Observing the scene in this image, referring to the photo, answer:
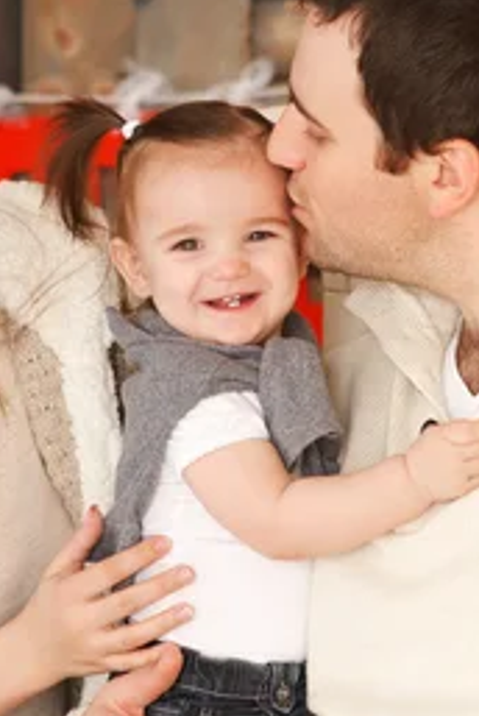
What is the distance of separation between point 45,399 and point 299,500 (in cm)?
38

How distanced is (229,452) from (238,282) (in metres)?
0.18

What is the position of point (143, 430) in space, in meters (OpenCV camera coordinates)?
(-0.09, 0.07, 1.82)

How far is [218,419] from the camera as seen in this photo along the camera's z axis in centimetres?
176

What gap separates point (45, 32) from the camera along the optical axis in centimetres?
324

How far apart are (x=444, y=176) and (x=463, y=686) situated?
45 cm

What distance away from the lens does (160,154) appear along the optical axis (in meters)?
1.84

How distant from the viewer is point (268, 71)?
3.24 m

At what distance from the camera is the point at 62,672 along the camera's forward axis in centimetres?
180

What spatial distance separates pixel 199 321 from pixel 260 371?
82mm

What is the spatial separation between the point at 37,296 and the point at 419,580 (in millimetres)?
546

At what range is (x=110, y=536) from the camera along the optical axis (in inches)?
73.3

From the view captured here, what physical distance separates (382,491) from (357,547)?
12 cm

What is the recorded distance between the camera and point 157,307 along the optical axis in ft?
6.24

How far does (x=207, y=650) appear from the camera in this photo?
70.7 inches

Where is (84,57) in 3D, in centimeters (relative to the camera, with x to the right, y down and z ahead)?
(-27, -53, 325)

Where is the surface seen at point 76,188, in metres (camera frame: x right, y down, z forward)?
(-0.17, -0.18, 1.99)

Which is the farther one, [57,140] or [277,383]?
[57,140]

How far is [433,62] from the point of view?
166 cm

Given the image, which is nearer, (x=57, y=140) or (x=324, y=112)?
(x=324, y=112)
